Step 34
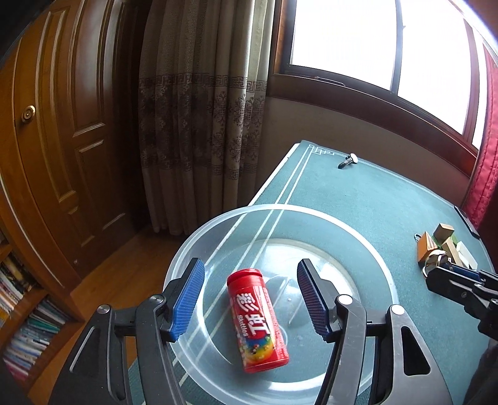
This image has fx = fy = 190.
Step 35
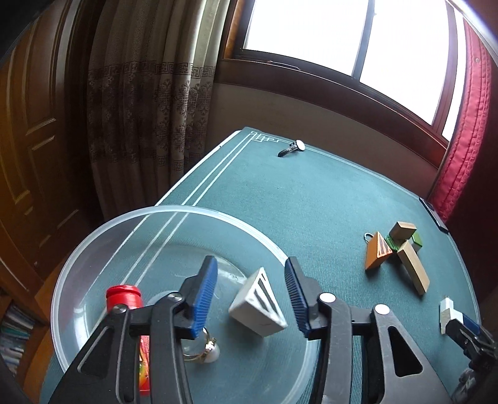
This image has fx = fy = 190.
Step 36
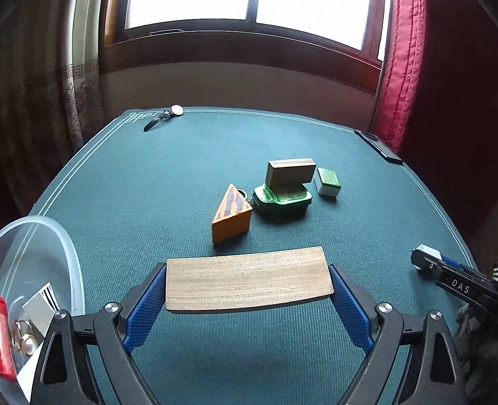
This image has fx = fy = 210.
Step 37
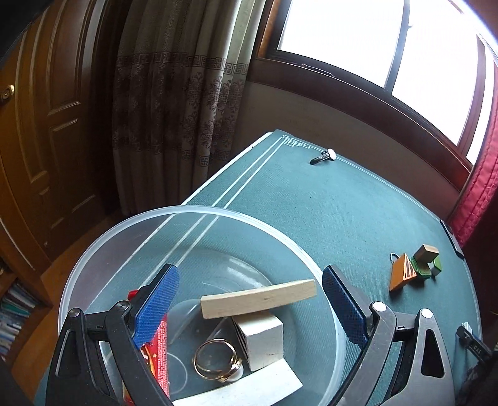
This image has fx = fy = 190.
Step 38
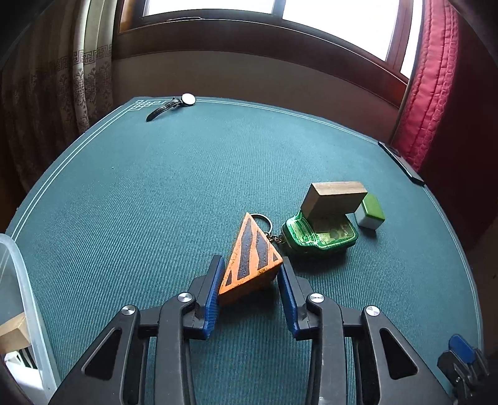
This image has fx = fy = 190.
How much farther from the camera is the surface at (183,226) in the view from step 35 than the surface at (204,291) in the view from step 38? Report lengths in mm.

137

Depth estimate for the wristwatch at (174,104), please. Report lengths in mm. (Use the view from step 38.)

293

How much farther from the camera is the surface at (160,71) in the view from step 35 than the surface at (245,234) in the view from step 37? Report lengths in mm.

329

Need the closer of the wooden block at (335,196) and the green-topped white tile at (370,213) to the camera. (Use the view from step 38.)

wooden block

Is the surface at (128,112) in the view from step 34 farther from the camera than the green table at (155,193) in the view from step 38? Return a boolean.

True

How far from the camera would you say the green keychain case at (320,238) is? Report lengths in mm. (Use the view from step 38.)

137

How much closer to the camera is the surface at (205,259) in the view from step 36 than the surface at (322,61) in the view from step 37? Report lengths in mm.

464

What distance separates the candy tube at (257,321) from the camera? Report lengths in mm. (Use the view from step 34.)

128

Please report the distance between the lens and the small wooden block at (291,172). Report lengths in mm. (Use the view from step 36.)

225

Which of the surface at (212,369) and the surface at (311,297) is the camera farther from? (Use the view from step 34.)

surface at (212,369)

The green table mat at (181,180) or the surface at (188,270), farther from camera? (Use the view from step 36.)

green table mat at (181,180)

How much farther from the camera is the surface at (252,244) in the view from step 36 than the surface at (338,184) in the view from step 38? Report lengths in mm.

56

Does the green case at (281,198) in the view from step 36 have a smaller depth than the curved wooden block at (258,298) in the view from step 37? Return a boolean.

False

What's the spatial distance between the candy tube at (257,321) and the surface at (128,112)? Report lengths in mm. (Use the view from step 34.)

1072

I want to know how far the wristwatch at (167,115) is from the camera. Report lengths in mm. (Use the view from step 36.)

396

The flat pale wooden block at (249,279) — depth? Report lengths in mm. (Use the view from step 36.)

98

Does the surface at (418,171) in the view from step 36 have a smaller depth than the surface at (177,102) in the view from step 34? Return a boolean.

True

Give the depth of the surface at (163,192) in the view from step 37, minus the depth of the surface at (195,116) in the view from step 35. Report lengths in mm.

202

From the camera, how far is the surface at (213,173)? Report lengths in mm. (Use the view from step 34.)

864

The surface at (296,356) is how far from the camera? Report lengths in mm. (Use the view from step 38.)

93

